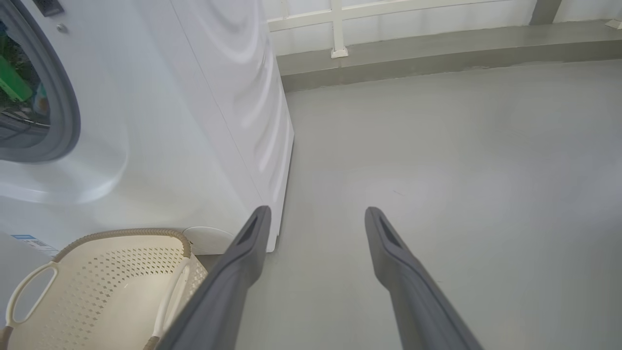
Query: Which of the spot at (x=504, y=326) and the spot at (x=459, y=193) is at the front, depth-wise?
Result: Comparing how far the spot at (x=504, y=326) and the spot at (x=459, y=193) are from the camera, the nearer is the spot at (x=504, y=326).
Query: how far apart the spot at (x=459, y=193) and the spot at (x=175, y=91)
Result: As the crow flies, the spot at (x=459, y=193) to the spot at (x=175, y=91) is 0.57 m.
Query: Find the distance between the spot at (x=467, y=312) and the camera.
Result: The depth of the spot at (x=467, y=312) is 0.37 m.
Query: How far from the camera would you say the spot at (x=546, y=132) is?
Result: The z-distance from the camera to the spot at (x=546, y=132) is 0.61 m.
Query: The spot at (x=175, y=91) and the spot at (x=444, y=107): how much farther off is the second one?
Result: The difference in camera distance, the spot at (x=444, y=107) minus the spot at (x=175, y=91), is 0.52 m.
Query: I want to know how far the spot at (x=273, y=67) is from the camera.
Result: The spot at (x=273, y=67) sits 0.57 m from the camera.
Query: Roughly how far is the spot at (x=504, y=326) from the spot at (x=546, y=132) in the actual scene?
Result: As the crow flies, the spot at (x=504, y=326) to the spot at (x=546, y=132) is 0.56 m.
